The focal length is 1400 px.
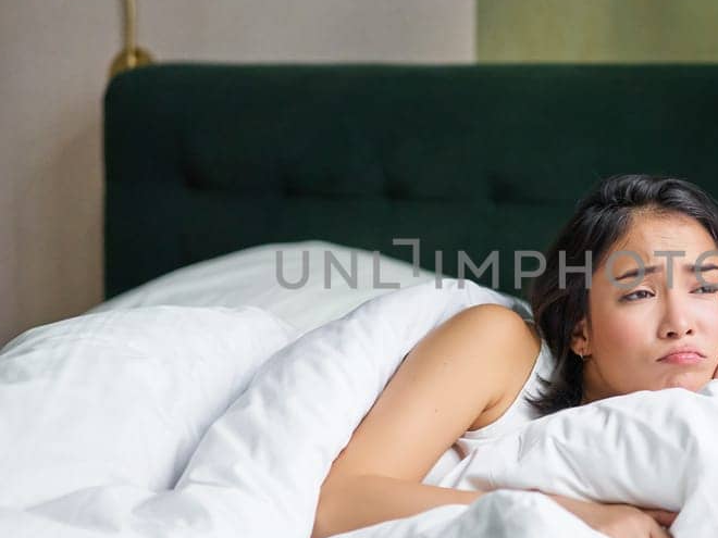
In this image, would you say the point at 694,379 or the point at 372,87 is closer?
the point at 694,379

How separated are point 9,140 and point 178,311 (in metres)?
1.45

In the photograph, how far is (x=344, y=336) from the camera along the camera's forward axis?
54.8 inches

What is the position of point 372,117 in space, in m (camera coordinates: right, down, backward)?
(0.02, -0.25, -2.33)

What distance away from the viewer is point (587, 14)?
7.60 feet

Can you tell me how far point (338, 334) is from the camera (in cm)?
140

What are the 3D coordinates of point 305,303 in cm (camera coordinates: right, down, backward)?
(-8, 5, -207)

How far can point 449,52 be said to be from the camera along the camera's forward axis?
7.97 feet

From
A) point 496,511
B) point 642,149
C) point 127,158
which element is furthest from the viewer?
point 127,158

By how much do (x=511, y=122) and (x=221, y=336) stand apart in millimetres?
898

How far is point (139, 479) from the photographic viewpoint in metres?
1.25

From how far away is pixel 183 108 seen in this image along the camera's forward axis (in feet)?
8.08

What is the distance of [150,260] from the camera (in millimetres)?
2510

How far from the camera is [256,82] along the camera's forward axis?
2432mm

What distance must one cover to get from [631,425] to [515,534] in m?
0.22

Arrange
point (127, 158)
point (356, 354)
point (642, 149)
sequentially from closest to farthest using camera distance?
point (356, 354), point (642, 149), point (127, 158)

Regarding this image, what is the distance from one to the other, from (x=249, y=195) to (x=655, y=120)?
722mm

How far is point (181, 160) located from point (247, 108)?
161 mm

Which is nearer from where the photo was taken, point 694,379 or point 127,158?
point 694,379

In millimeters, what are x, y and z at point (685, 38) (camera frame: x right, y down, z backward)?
(531, -376, -2243)

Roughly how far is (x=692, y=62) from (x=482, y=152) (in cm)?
37

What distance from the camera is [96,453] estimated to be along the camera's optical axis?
1.24 meters

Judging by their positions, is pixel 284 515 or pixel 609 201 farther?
pixel 609 201
